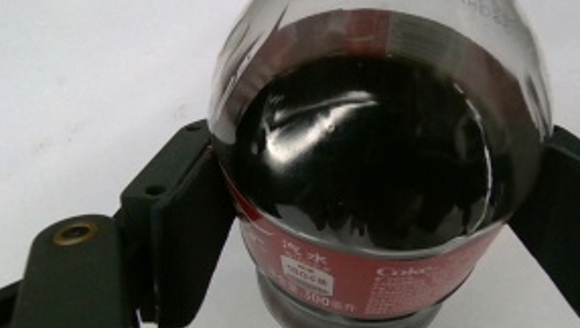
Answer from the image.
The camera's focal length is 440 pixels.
### Pick the nearer of the spot at (x=220, y=294) and the spot at (x=153, y=260).
The spot at (x=153, y=260).

### Is the spot at (x=331, y=223) nearer the camera than the spot at (x=120, y=27), or is it the reverse?
The spot at (x=331, y=223).

### Please verify whether the lens is less than 13 cm from the small cola bottle at (x=374, y=150).
Yes.

### Work out how far the spot at (x=572, y=266) is from the camera's viewpoint.
8.3 cm.

### how far away is the spot at (x=546, y=138) from the camera in this shot
8.6 cm.

### How much distance separates the camera from the spot at (x=321, y=203)?
7.6 cm.

